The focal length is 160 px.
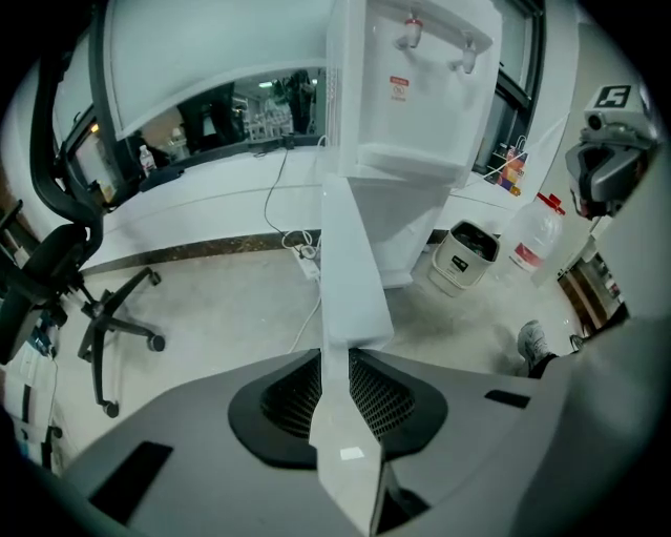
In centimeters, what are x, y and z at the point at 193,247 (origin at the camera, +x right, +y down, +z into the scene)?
(-68.2, -10.5, 60.9)

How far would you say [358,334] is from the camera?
0.098 metres

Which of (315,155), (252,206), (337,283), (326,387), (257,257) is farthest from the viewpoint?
(257,257)

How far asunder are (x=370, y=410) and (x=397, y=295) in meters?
0.534

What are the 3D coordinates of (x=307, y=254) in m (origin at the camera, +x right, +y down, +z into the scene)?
(-0.119, -0.058, 0.657)

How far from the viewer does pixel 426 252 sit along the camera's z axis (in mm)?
733

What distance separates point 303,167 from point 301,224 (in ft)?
0.733

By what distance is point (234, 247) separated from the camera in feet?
2.151

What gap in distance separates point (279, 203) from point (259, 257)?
25.7 cm

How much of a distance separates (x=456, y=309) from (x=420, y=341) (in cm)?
22.6

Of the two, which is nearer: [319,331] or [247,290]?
[319,331]

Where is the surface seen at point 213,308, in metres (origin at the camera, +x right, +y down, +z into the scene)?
(-0.447, 0.145, 0.487)

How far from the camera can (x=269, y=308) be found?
50.8cm

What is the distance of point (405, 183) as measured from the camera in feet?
0.943

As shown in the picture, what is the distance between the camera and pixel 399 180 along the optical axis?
273mm

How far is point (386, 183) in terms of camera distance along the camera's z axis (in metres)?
0.296

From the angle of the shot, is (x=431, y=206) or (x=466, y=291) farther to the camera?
(x=466, y=291)

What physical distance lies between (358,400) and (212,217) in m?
0.755

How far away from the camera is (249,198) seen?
0.523m

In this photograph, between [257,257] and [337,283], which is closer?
[337,283]

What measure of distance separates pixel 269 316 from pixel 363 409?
1.560 ft

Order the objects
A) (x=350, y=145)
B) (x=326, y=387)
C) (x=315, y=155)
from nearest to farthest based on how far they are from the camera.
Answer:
(x=350, y=145) → (x=326, y=387) → (x=315, y=155)

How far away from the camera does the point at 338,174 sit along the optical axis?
25.8 centimetres
